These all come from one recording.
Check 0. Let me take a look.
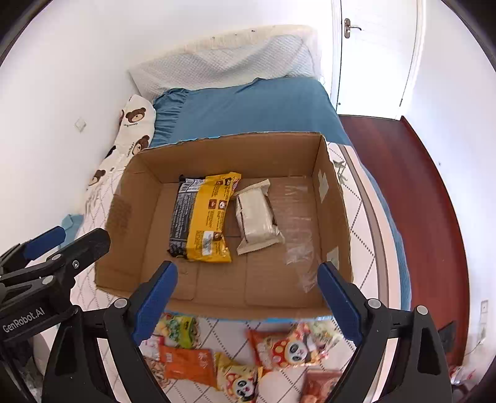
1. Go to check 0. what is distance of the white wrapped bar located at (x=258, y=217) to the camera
27.7 cm
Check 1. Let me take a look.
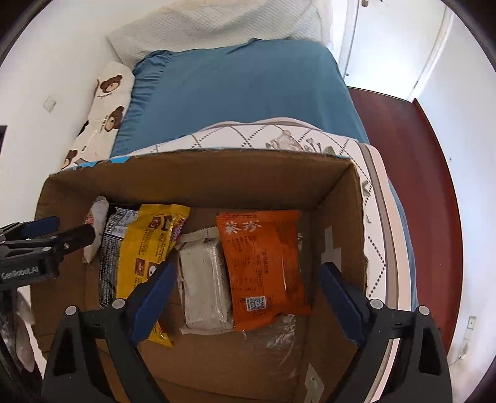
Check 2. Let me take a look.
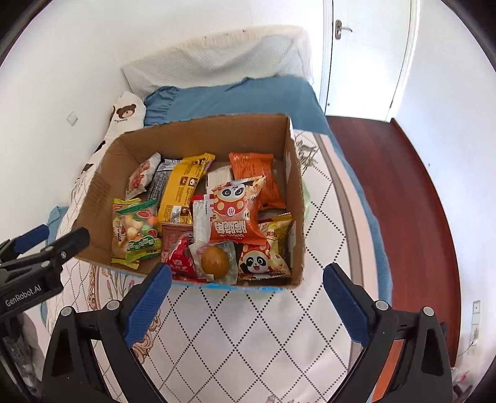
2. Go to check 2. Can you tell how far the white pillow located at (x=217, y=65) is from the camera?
114.6 cm
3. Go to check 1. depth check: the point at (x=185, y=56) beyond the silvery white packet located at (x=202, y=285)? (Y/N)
Y
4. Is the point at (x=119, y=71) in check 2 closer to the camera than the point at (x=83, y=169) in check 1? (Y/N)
N
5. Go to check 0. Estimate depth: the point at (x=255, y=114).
99.3 cm
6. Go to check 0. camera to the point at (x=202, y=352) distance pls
23.1 cm
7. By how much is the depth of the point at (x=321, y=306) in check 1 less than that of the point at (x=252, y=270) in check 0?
12.2 cm
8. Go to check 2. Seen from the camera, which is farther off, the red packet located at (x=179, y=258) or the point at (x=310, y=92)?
the point at (x=310, y=92)
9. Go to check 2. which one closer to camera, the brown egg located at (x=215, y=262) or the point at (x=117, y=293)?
the brown egg located at (x=215, y=262)
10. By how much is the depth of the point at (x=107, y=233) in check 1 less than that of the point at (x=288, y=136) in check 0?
5.4 cm
